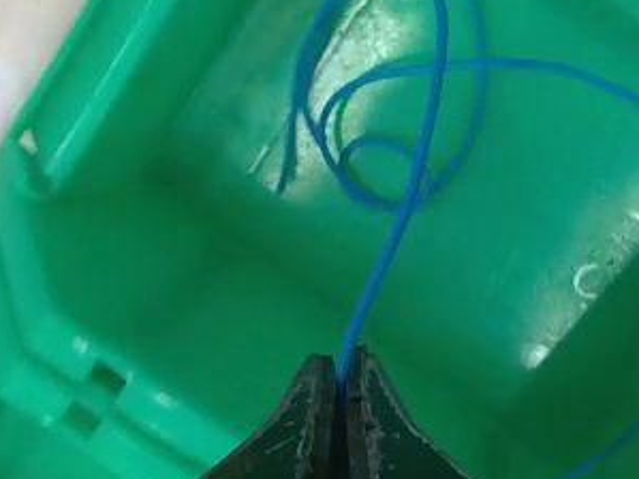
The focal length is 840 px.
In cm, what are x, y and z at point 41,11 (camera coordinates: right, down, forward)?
(-7.2, -5.9, 22.2)

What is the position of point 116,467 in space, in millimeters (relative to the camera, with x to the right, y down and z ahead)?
(-39, 44, 162)

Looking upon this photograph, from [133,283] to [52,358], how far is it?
0.094 feet

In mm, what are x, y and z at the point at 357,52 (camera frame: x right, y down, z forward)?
(10, -47, 212)

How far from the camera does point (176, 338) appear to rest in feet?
0.570

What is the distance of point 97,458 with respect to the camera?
16.2 cm

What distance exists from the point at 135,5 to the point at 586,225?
0.401 ft

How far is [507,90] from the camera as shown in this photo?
0.209 metres

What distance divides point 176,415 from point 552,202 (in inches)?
4.40

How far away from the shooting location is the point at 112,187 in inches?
8.25

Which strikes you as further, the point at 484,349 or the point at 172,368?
the point at 484,349

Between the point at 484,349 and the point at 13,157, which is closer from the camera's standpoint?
the point at 13,157

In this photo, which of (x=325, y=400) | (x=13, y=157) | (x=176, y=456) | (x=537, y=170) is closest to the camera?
(x=325, y=400)

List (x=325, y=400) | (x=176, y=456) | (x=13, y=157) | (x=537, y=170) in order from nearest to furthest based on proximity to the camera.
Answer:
(x=325, y=400), (x=176, y=456), (x=13, y=157), (x=537, y=170)

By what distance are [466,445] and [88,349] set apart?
103mm

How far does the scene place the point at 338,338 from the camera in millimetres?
221

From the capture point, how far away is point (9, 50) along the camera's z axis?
226 mm

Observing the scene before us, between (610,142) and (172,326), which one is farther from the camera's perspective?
(610,142)

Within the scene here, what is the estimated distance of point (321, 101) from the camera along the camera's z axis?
21.7 centimetres

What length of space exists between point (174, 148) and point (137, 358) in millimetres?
79

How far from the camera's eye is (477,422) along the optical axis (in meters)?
0.227

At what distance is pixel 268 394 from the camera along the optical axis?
17.7 cm

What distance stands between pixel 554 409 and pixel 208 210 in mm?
109
